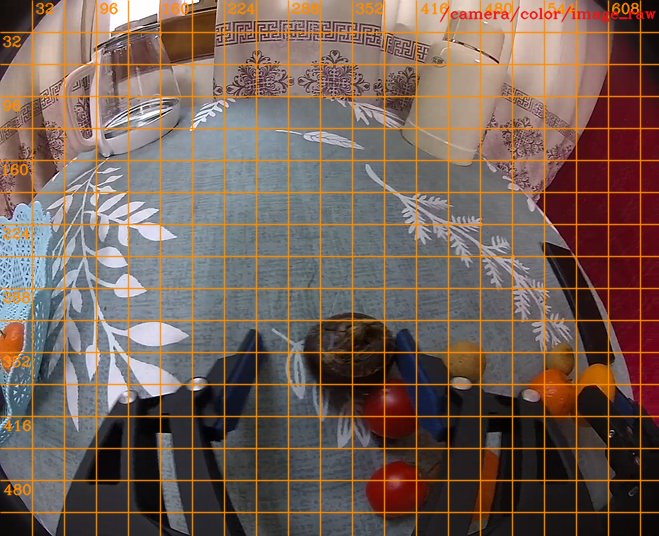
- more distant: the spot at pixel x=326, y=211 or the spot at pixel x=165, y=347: The spot at pixel x=326, y=211
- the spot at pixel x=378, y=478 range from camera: 8cm
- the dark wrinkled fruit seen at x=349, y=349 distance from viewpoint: 10cm
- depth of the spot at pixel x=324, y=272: 16cm
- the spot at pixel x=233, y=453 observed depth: 9cm
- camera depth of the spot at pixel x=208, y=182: 20cm
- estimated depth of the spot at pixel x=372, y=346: 10cm
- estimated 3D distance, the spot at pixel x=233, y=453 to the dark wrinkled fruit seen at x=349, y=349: 7cm
